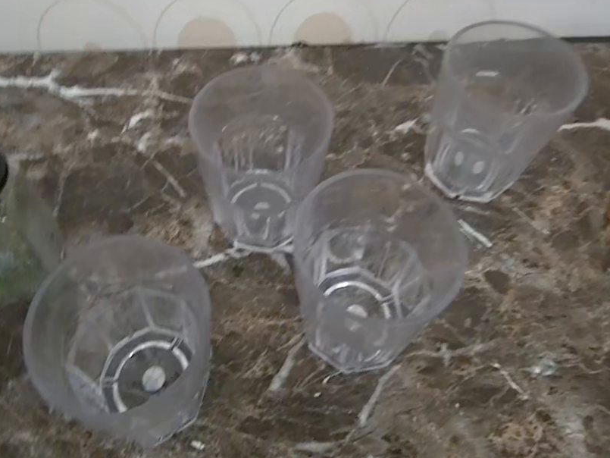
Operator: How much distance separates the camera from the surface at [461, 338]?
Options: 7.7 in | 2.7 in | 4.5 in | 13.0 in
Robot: 13.0 in
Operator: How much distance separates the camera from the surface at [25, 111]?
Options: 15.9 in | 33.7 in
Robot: 15.9 in
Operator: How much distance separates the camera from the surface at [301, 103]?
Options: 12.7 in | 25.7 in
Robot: 12.7 in
